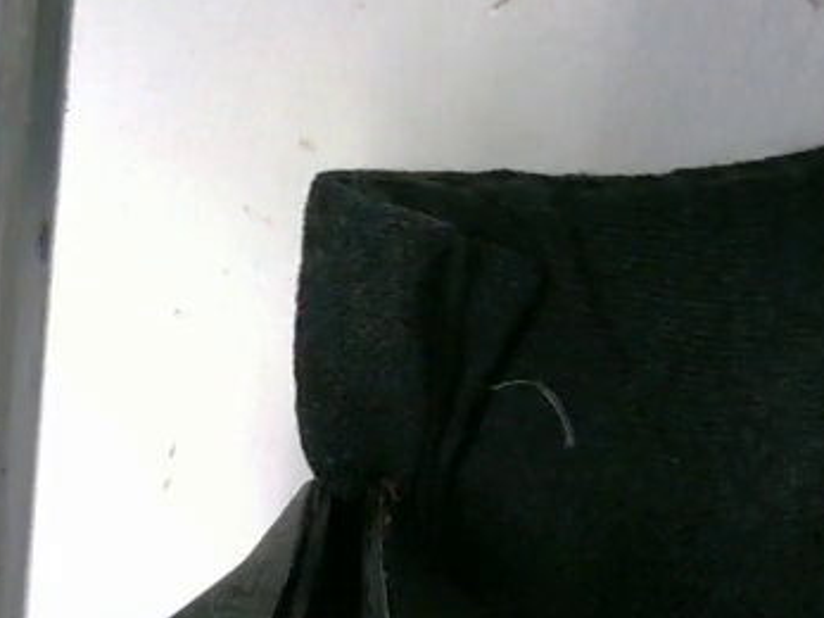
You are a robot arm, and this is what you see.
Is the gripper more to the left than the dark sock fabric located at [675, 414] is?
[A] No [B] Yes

B

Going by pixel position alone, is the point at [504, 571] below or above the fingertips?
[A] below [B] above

A

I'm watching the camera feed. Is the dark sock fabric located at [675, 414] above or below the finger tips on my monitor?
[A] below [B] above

B

